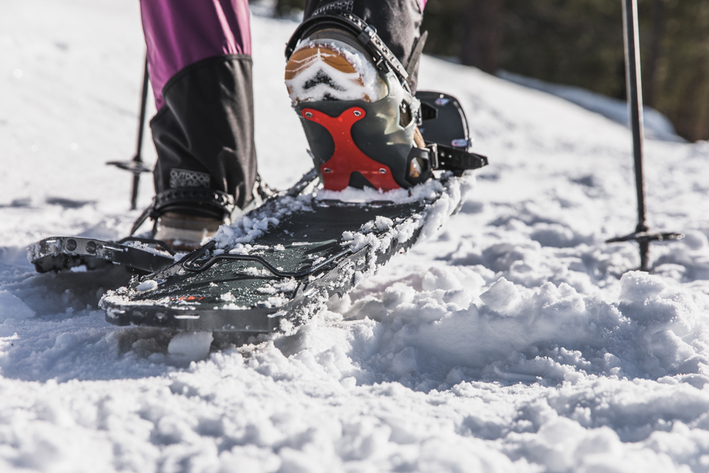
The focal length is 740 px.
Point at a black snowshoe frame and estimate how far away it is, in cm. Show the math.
Position in the image: (273, 254)
Opposite edges: (102, 307), (485, 161)
Apparent size = √((485 − 102)² + (307 − 161)²) = 410 px
True size ≈ 43.2 cm
Distance = focal length × true size ÷ apparent size = 740 × 43.2 ÷ 410 = 78.0 cm
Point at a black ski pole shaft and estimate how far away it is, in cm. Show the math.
Position in the image: (140, 134)
Opposite edges: (133, 208), (146, 55)
Apparent size = √((146 − 133)² + (208 − 55)²) = 154 px
True size ≈ 26.5 cm
Distance = focal length × true size ÷ apparent size = 740 × 26.5 ÷ 154 = 127.3 cm
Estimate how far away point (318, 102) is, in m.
0.888
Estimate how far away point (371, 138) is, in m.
0.906
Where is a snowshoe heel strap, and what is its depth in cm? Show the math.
Position in the image: (188, 204)
Opposite edges: (140, 214), (233, 199)
Apparent size = √((233 − 140)² + (214 − 199)²) = 94 px
True size ≈ 12.0 cm
Distance = focal length × true size ÷ apparent size = 740 × 12.0 ÷ 94 = 94.5 cm
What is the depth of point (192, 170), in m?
0.964
